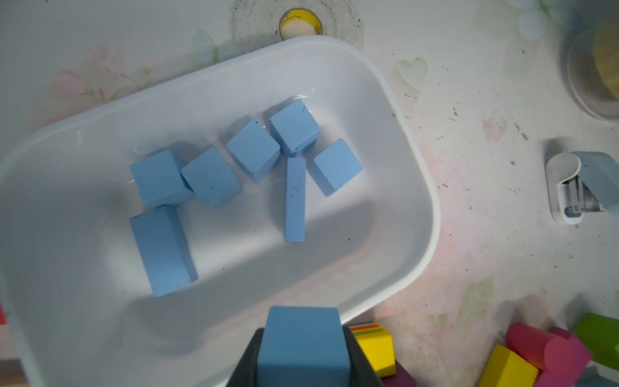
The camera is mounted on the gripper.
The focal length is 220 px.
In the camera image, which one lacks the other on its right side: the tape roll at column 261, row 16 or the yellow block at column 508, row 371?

the yellow block

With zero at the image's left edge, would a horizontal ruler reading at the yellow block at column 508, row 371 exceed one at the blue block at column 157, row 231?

yes

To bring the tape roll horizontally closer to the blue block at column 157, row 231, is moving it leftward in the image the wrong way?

no

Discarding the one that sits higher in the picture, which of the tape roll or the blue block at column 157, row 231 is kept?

the blue block

